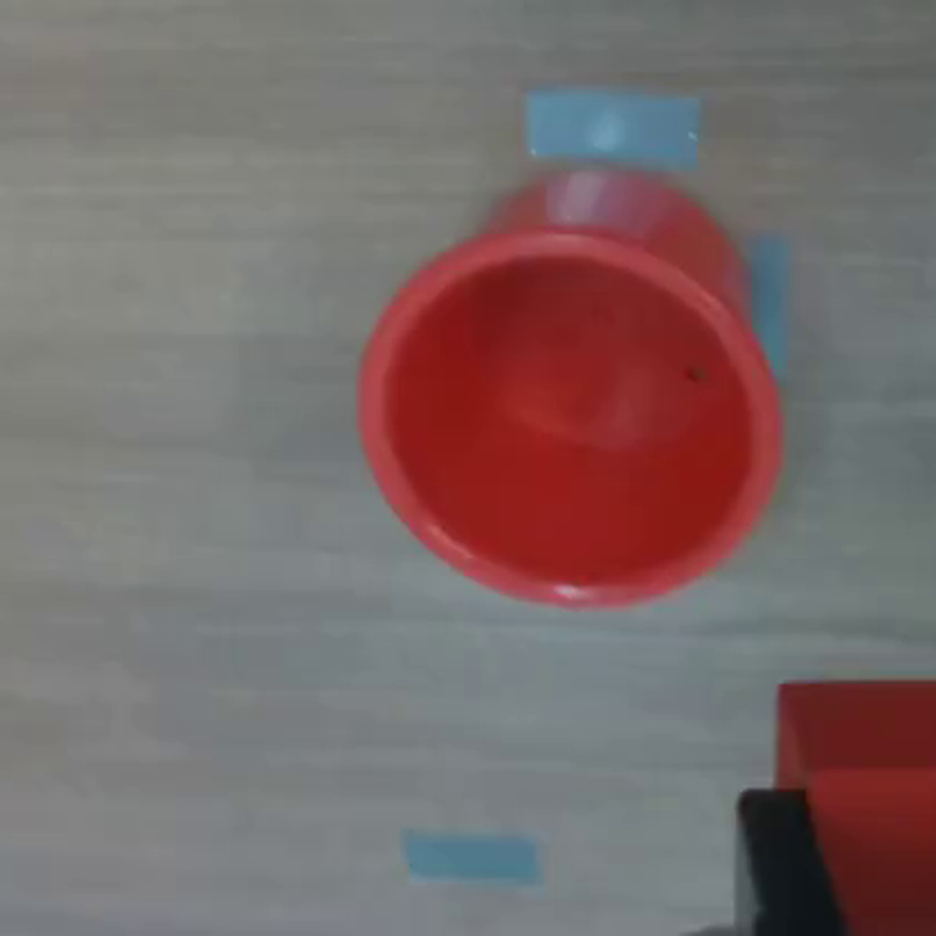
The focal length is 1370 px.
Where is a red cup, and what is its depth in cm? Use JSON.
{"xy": [570, 419], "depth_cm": 37.3}
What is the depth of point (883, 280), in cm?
36.0
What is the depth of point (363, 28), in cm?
34.5
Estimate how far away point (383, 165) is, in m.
0.36
